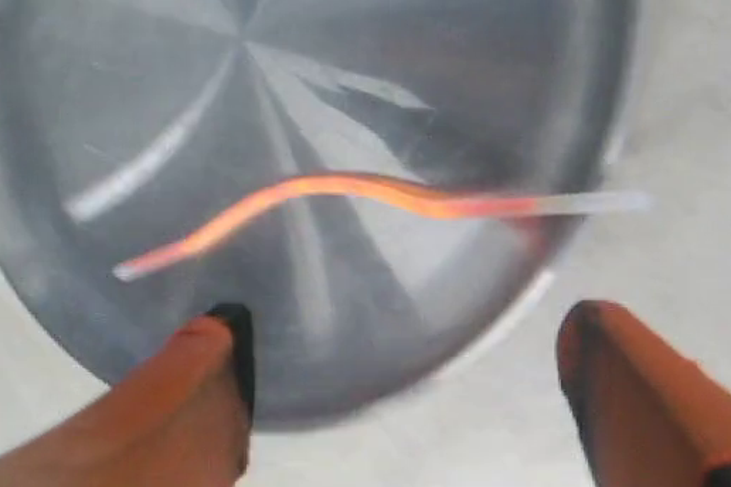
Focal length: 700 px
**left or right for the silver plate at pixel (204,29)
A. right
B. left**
B. left

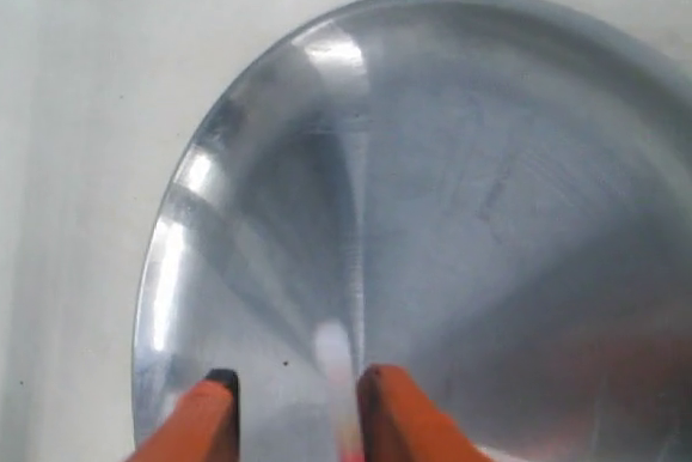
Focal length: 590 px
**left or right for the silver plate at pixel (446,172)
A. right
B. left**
A. right

